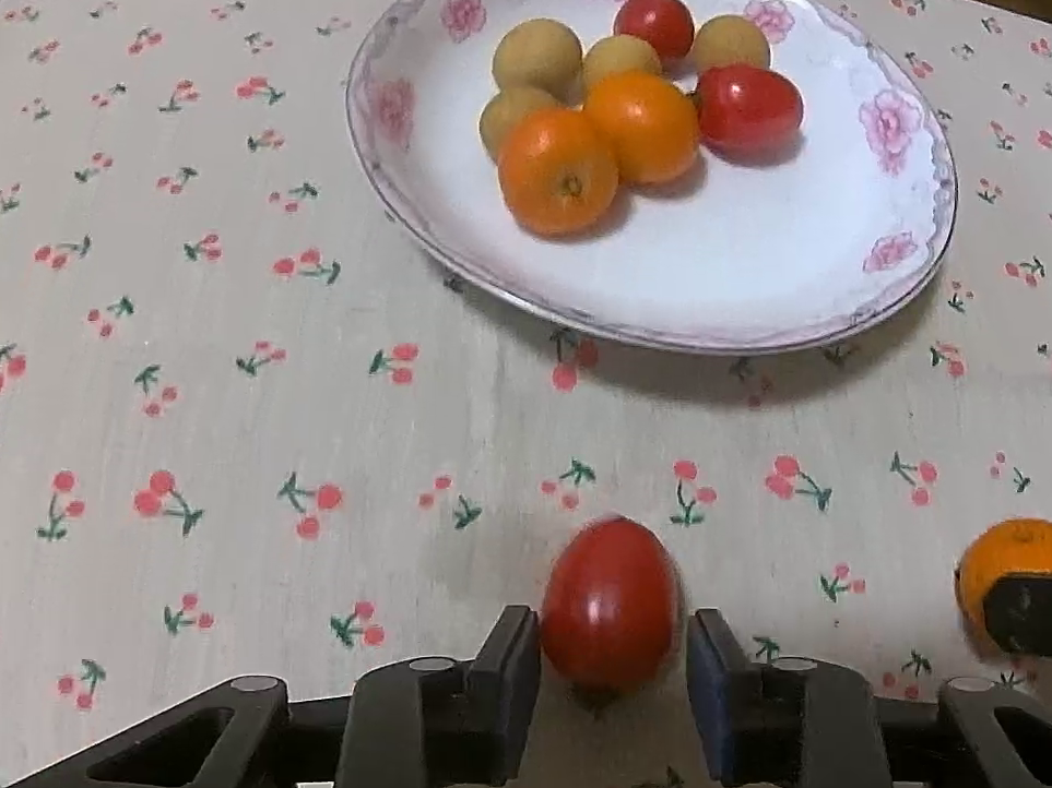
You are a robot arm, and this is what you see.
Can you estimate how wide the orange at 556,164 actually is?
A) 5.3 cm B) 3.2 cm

B)

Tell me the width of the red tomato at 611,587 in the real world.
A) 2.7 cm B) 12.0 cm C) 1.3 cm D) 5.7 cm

A)

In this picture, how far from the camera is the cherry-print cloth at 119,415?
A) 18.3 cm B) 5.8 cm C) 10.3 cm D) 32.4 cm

A)

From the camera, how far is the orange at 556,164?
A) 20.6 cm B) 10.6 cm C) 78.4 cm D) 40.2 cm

A)

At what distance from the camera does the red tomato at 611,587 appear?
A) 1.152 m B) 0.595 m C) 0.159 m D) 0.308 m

C)

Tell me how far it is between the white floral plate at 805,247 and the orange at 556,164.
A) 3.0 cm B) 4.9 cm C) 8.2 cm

C)

